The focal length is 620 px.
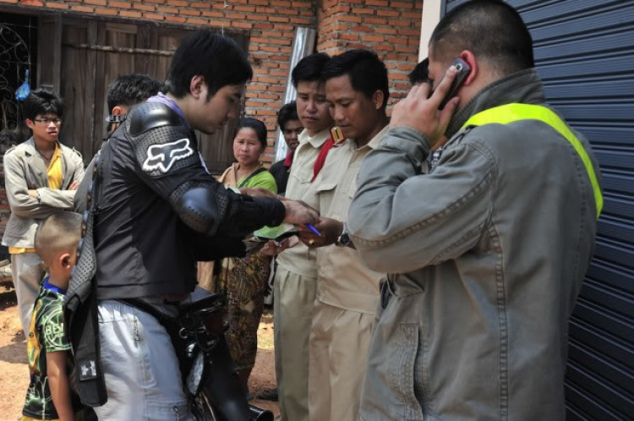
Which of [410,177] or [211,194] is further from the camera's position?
[211,194]

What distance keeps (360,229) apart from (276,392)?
13.0ft

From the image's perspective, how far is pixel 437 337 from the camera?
1599 mm

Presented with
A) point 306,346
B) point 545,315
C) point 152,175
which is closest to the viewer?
point 545,315

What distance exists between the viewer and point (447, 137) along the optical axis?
1.87 meters

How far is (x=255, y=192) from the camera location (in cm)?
287

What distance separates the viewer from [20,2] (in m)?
7.79

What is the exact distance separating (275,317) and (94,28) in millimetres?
5826

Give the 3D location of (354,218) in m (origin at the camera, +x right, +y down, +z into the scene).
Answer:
(0.10, 0.02, 1.63)

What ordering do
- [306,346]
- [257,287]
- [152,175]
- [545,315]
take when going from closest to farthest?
[545,315], [152,175], [306,346], [257,287]

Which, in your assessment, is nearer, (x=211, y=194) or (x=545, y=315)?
(x=545, y=315)

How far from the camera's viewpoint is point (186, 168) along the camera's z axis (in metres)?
2.10

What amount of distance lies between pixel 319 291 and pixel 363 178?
1751 mm

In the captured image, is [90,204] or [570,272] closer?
[570,272]

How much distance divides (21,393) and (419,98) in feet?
15.3

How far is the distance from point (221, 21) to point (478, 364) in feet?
25.6

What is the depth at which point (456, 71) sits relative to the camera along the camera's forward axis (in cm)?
168

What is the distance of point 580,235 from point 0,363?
18.8 ft

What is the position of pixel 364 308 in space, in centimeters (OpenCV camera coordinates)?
(23, 48, 303)

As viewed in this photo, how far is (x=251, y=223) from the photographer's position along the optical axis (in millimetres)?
2287

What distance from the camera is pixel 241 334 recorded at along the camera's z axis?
458 centimetres

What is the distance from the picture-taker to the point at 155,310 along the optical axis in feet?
7.45

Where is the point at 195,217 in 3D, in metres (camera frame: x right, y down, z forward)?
(-0.40, 0.02, 2.05)
